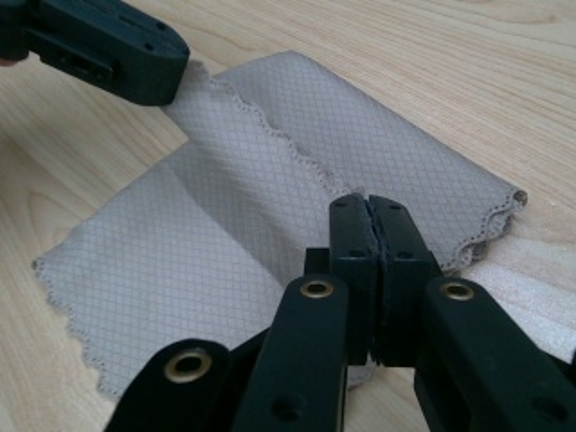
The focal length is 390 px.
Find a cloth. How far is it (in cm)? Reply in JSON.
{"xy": [171, 270], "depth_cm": 14.3}
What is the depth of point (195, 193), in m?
0.164
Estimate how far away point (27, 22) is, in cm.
10.9
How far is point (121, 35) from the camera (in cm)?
11.5
